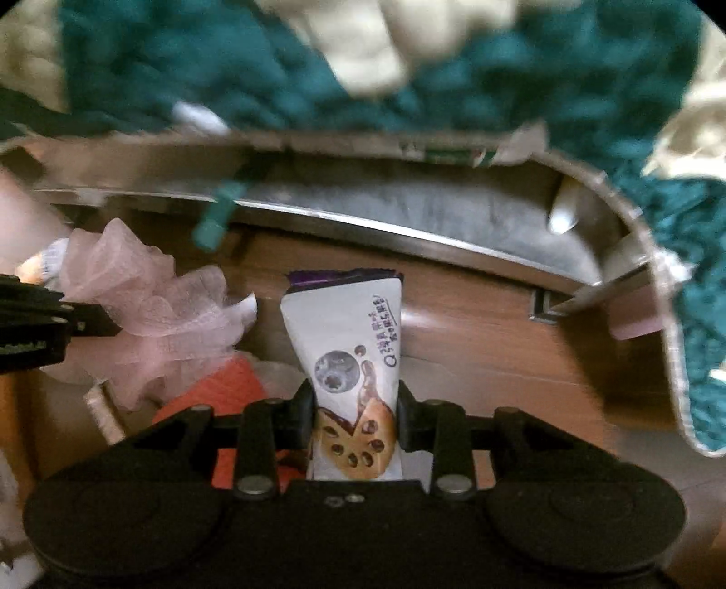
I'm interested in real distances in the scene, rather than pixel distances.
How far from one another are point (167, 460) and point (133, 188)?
267 mm

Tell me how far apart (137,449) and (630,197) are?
210 millimetres

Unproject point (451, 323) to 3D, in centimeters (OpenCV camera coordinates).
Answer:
(9.2, 1.2, 32.3)

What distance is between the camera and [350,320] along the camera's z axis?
4.89 inches

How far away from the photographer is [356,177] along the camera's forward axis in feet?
0.765

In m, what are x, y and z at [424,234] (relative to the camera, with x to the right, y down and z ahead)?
(0.046, -0.053, 0.226)

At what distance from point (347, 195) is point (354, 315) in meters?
0.135

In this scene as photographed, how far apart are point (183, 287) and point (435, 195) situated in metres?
0.199

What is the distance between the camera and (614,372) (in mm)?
320

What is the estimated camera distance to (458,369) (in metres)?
0.315

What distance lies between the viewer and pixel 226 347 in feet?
0.820

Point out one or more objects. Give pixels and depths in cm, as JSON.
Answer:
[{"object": "snack wrapper", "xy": [350, 363], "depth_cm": 12.0}, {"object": "wooden floor", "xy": [499, 354], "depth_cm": 32.0}]

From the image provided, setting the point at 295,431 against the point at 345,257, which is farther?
the point at 345,257

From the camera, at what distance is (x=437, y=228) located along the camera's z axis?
22.7cm

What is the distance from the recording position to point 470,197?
23.1 centimetres

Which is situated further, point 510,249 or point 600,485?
point 510,249

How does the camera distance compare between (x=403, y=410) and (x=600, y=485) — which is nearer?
(x=600, y=485)

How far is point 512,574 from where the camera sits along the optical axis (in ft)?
0.112
